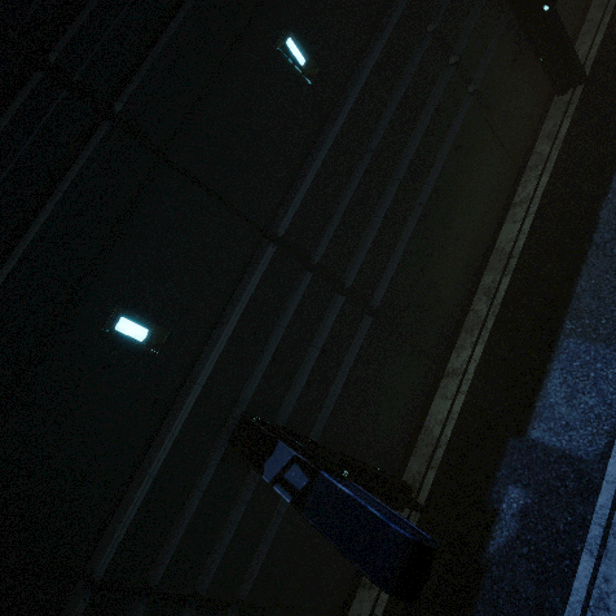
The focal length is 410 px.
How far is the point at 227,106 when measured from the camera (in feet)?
21.2

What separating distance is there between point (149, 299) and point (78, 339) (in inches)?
44.1

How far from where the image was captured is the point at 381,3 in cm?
808

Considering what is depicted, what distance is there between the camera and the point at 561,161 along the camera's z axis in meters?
11.1

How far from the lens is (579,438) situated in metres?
8.21

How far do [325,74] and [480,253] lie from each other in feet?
20.8

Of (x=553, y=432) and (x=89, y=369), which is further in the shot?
(x=553, y=432)

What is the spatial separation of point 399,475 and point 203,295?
6.65 m

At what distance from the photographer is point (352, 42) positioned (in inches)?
307

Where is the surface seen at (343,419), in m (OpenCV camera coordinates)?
(0.69, 2.25, 8.71)

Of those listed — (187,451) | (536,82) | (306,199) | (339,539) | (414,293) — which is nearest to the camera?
(339,539)

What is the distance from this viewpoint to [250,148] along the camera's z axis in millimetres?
6826

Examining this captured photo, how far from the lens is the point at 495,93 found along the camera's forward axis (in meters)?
10.4

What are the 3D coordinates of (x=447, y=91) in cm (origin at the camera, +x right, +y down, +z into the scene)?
(314, -495, 930)

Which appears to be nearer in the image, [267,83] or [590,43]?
[267,83]

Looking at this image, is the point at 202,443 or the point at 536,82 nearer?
the point at 202,443

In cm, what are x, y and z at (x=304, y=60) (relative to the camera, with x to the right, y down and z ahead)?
(-7, -445, 711)

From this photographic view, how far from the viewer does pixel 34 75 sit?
15.6 feet

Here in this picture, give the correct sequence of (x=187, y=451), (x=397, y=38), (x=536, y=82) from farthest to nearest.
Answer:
(x=536, y=82), (x=397, y=38), (x=187, y=451)

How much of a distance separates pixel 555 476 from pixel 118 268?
846 centimetres

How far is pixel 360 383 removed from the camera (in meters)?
8.86

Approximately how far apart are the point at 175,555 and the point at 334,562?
3979 millimetres

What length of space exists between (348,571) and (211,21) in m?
11.1
